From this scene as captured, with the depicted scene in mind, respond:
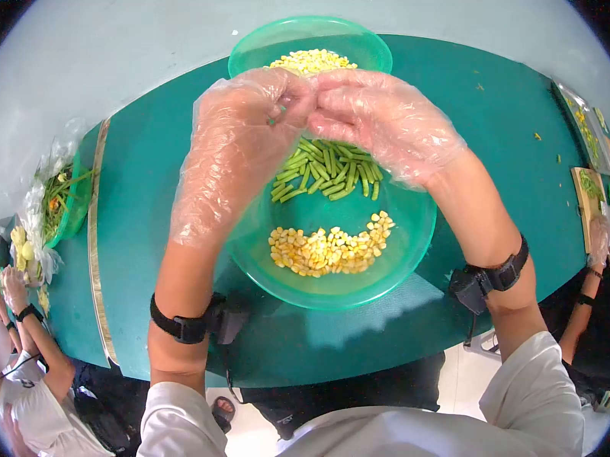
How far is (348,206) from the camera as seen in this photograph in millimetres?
306

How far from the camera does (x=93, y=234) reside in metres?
0.34

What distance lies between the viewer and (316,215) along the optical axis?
0.31 metres

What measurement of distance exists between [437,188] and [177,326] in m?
0.28

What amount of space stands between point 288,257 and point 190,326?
14.1cm

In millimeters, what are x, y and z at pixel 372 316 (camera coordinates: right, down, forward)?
(90, 116, 286)

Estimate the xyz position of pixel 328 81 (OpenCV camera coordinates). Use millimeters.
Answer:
(21, -127, 173)

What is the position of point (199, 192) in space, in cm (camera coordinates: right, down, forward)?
(-7.2, -2.5, 14.7)

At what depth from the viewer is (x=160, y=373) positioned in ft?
0.67

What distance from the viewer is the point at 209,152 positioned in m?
0.14

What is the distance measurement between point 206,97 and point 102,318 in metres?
0.48

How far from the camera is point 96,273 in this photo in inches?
13.04

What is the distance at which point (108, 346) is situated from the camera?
1.016 feet

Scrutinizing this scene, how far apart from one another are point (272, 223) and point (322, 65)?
28.9 centimetres

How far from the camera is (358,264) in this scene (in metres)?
0.28

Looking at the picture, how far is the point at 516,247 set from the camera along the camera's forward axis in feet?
0.58
